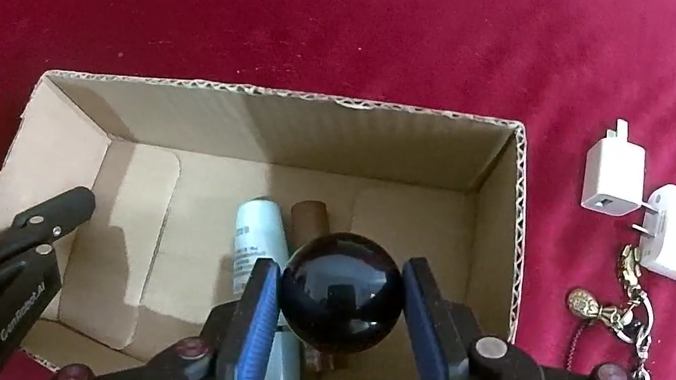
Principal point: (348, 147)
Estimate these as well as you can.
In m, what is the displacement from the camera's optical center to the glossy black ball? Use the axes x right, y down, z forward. (-0.001, 0.033, 0.104)
